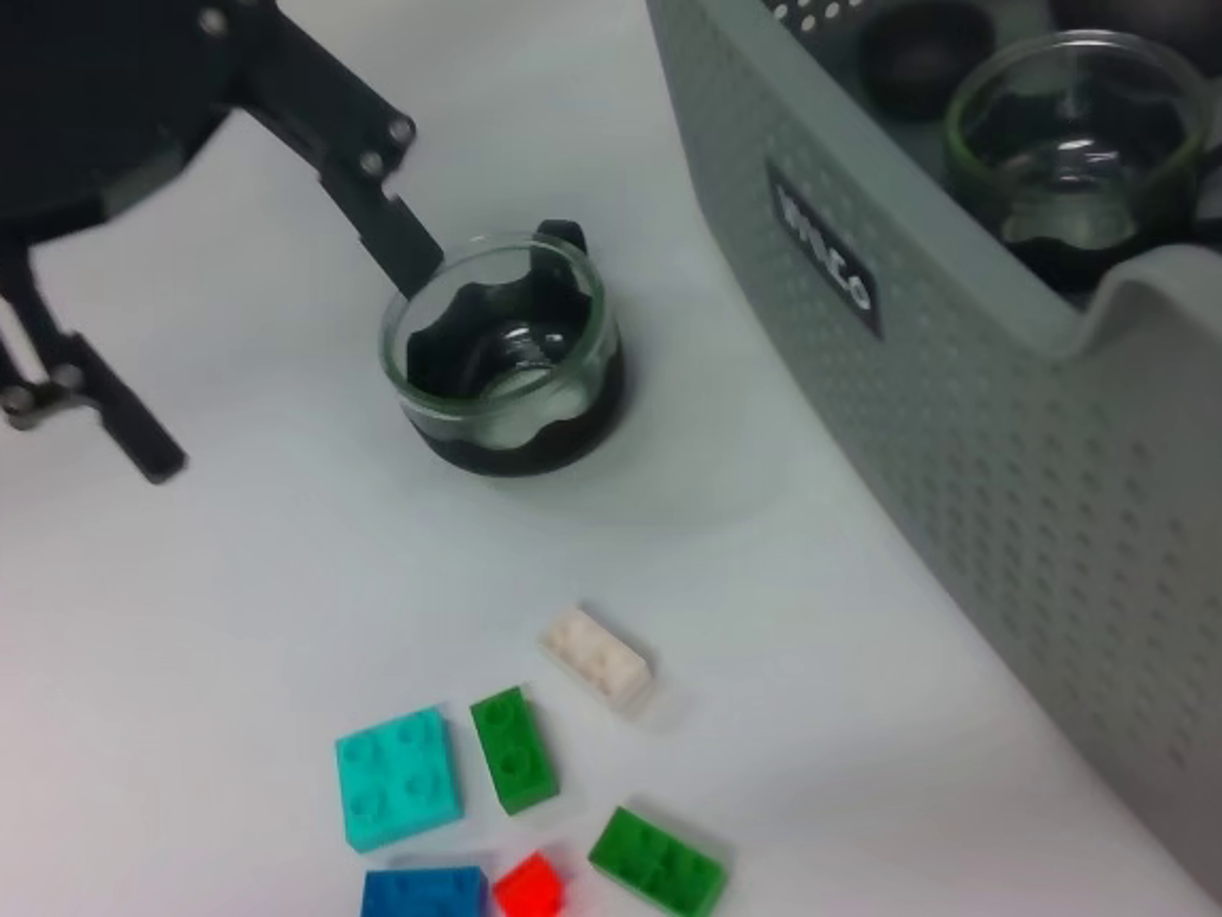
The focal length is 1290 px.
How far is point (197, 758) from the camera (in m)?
0.392
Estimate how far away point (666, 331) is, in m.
0.449
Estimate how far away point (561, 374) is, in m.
0.386
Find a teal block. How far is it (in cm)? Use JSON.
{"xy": [399, 783], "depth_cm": 36.1}
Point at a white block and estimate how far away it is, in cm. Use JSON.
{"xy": [593, 655], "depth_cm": 37.3}
